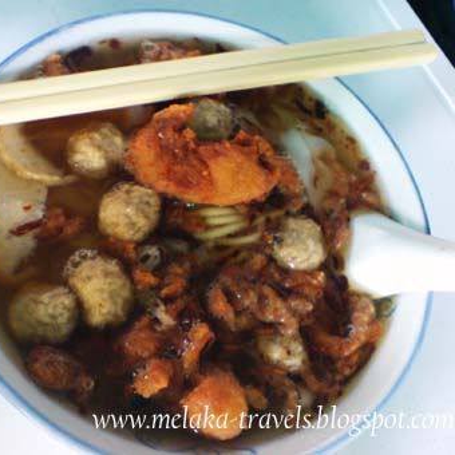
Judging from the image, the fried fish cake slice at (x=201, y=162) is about 6 cm long.
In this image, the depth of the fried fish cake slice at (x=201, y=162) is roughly 37 cm.
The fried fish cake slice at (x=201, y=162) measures 4 cm across.
